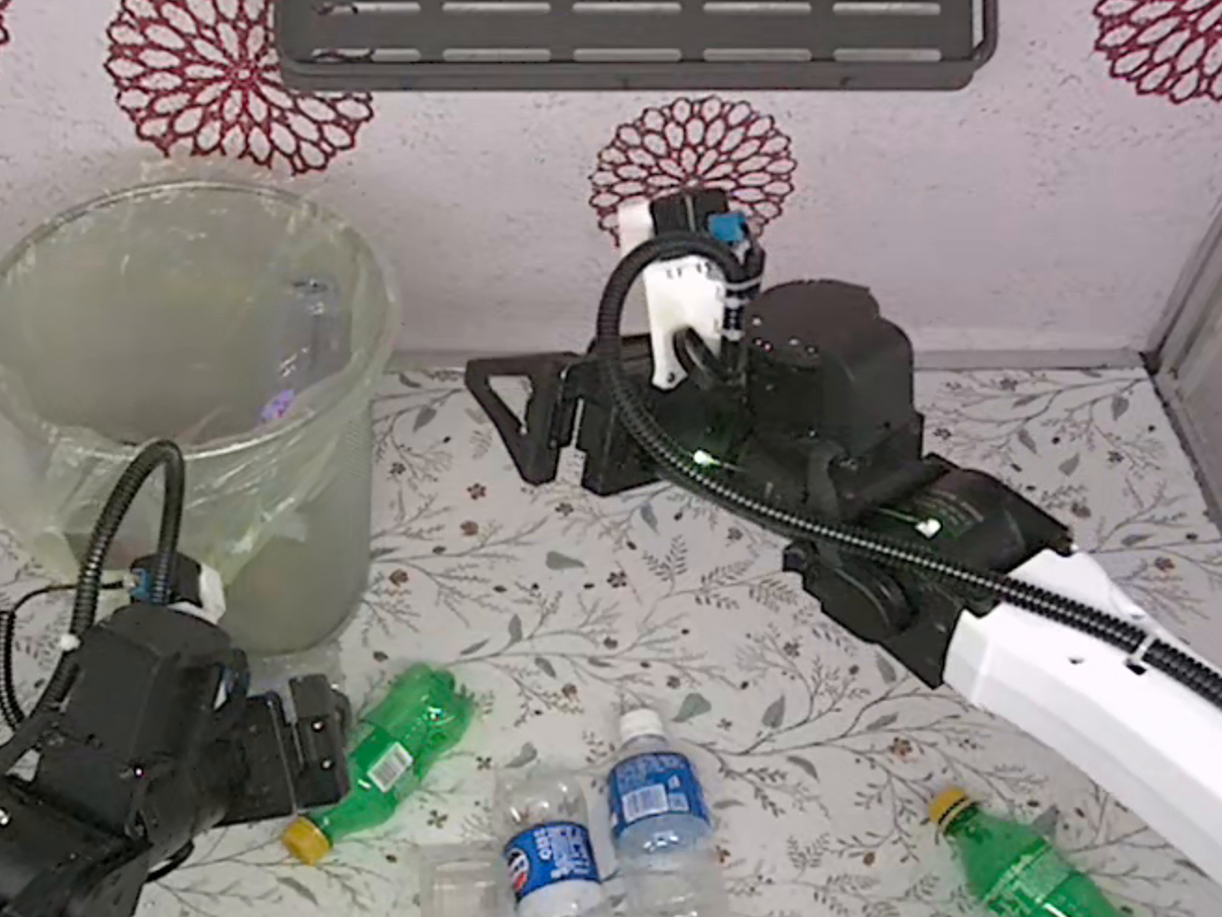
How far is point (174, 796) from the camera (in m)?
0.651
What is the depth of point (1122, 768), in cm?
51.5
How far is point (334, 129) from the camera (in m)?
1.104
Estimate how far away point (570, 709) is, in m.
1.012
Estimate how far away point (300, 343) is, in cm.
98.7
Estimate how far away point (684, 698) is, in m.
1.020
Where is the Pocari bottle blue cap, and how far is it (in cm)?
(548, 847), 88.0 cm
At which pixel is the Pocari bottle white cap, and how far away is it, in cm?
(662, 880), 93.4 cm
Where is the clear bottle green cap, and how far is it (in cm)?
(472, 880), 88.2 cm
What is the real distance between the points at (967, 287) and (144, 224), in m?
0.726
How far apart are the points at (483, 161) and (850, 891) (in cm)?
62.5
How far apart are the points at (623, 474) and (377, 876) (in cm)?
38.8
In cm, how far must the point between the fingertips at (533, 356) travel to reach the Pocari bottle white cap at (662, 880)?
39.1
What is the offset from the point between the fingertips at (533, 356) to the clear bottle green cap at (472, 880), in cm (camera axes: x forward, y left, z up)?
12.6, 3.2, -32.0
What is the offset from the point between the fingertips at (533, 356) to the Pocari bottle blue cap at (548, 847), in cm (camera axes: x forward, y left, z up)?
12.4, -1.6, -29.9
